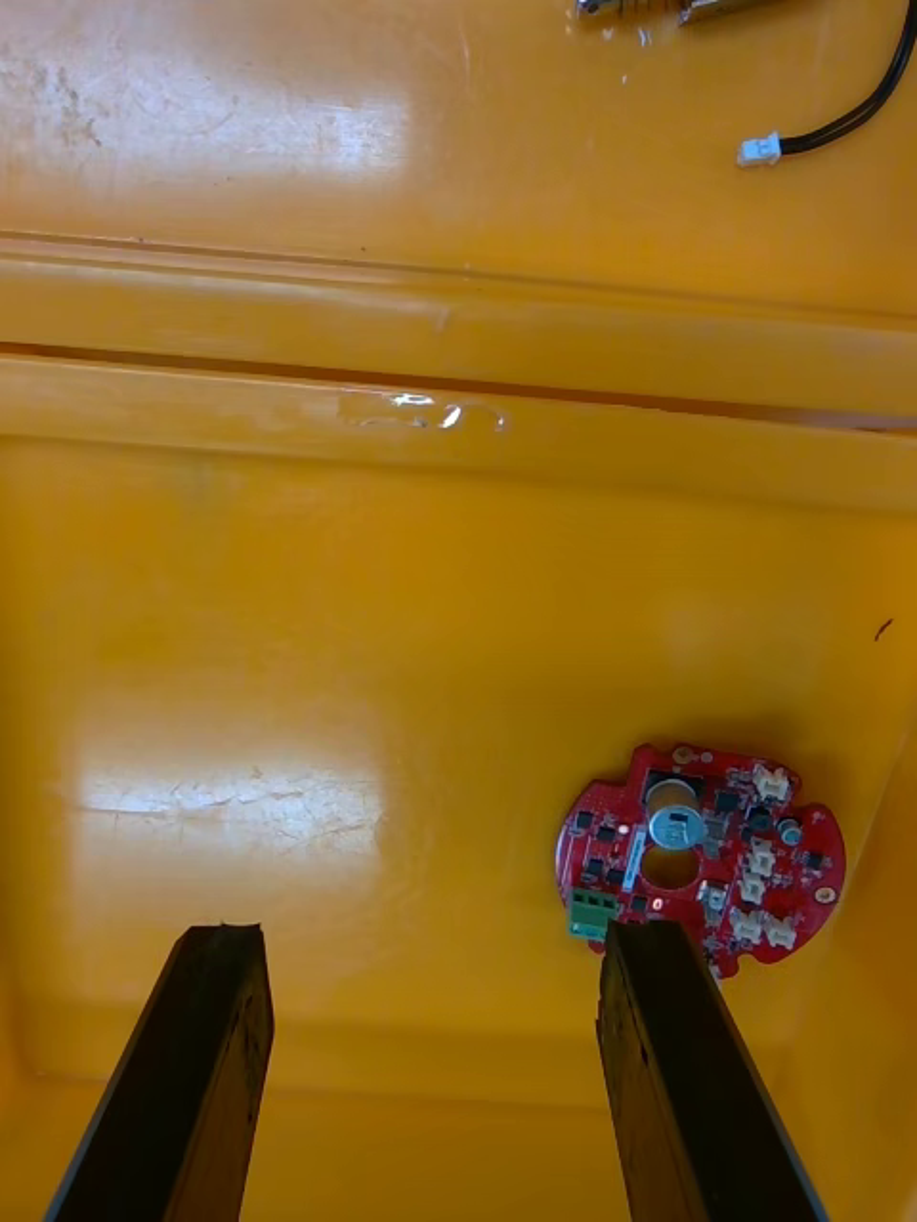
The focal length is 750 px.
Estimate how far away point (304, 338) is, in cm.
13.2
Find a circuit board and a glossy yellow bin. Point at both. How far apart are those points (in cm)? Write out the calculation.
Circuit board: at (736, 854), depth ≈ 23.7 cm
Glossy yellow bin: at (342, 587), depth ≈ 21.8 cm
Gap in the image plane ≈ 14.9 cm
Depth gap = 23.7 − 21.8 = 1.9 cm
Total distance = √(gap in the image plane² + depth gap²) = √(14.9² + 1.9²) = 15.0 cm
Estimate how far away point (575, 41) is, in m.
0.17
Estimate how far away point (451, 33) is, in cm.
17.0
